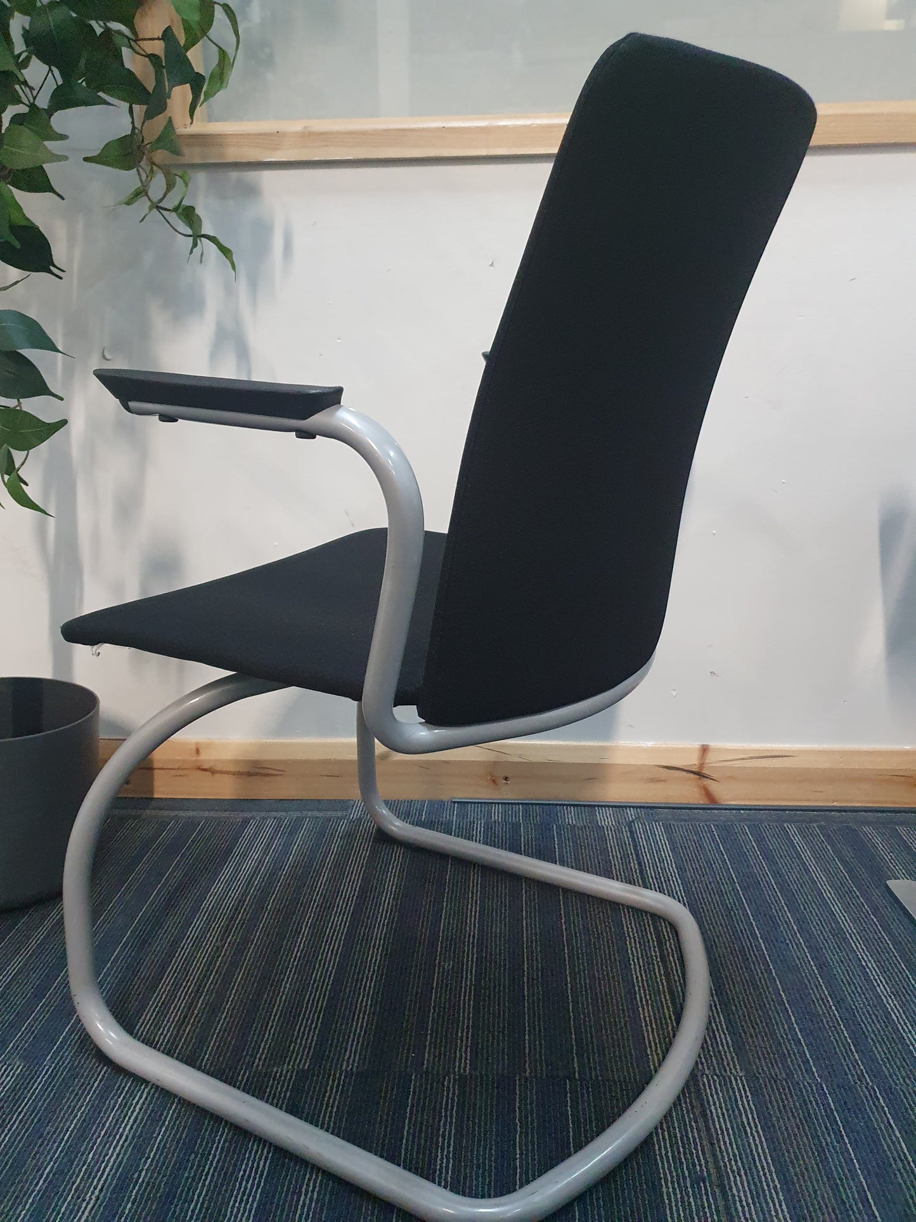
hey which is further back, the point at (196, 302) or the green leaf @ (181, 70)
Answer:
point at (196, 302)
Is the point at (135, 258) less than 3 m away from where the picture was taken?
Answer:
Yes
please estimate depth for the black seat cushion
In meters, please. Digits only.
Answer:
1.39
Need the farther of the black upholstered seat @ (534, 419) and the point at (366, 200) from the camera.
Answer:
point at (366, 200)
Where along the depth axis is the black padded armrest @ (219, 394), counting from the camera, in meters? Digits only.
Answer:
1.20
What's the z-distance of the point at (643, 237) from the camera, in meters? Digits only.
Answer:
1.13
